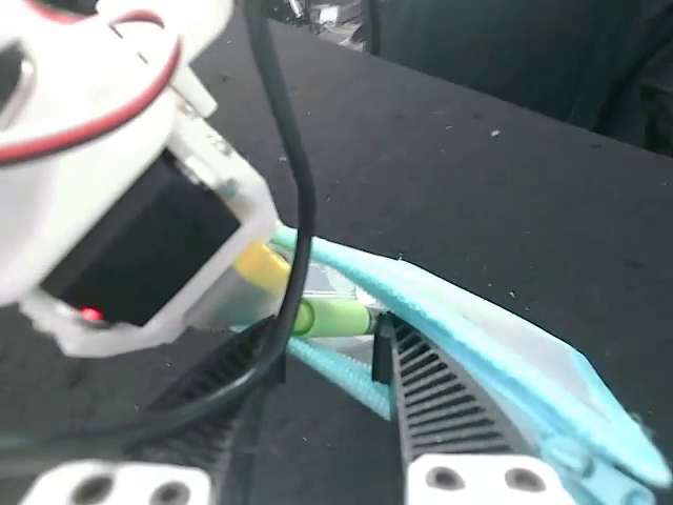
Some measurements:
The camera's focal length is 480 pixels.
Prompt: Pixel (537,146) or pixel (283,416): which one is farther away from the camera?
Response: Pixel (537,146).

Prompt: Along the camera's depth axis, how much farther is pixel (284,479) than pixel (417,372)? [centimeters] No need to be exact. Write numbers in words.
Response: Fourteen centimetres.

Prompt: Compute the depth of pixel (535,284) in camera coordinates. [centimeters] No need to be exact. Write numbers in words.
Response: Thirty centimetres.

